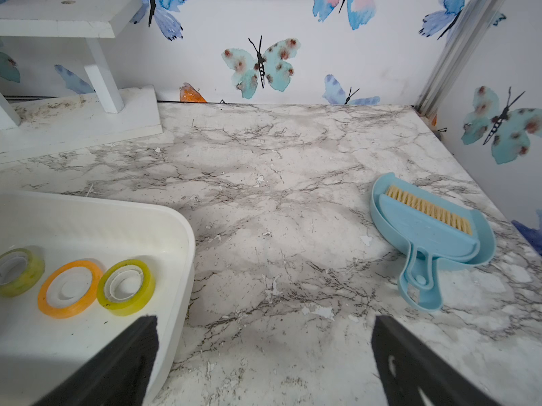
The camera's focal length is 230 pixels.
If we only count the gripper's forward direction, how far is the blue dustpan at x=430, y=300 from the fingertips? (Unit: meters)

Looks like 0.089 m.

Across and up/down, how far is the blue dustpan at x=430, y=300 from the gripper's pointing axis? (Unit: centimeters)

To center the blue dustpan at x=430, y=300 on the tool axis, the gripper moves 15.7 cm right and 8.3 cm down.

